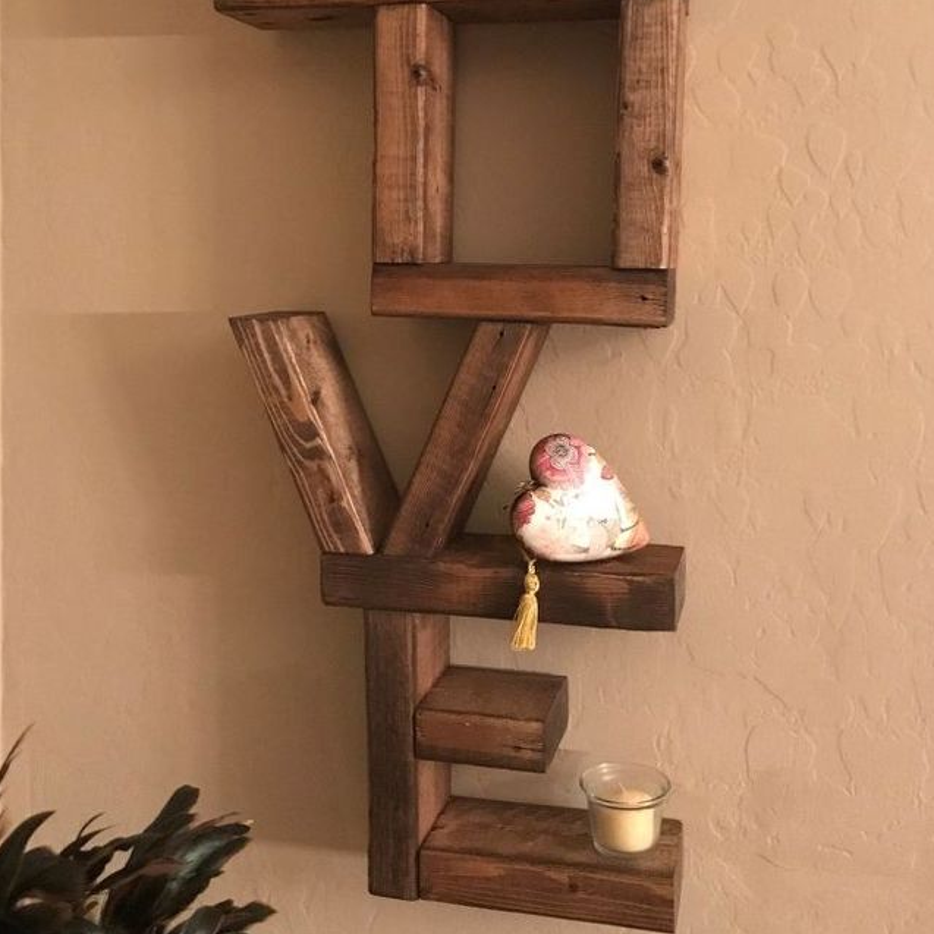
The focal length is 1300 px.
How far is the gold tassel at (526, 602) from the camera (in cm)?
98.0
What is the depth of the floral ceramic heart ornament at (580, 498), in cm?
99.3
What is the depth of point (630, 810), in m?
1.025
